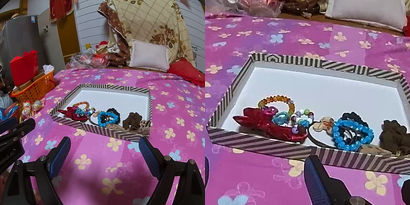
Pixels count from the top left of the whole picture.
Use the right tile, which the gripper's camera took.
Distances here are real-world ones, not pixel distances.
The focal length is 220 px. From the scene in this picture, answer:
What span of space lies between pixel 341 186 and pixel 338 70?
0.375 meters

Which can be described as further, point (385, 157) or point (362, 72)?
point (362, 72)

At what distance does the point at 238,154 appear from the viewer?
0.285 m

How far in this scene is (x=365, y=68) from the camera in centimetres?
44.1

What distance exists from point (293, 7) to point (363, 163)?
825 millimetres

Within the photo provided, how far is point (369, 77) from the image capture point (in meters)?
0.451

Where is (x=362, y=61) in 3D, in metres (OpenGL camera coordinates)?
(0.142, 0.103, -0.532)

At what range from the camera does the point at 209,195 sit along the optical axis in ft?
0.751

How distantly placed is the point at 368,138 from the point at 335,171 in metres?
0.068

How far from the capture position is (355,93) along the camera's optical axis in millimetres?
423

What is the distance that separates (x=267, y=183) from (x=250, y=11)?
0.797m

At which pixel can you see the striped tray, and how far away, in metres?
(328, 66), 0.448 metres

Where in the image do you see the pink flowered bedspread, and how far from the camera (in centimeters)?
(244,47), 55.6 centimeters

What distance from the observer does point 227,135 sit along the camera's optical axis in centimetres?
27.4

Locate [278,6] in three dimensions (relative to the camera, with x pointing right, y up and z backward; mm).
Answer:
(-115, 432, -906)

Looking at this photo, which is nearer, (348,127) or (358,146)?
(358,146)

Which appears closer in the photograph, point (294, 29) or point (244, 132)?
point (244, 132)

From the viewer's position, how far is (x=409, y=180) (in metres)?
0.132

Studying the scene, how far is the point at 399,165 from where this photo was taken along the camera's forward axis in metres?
0.273
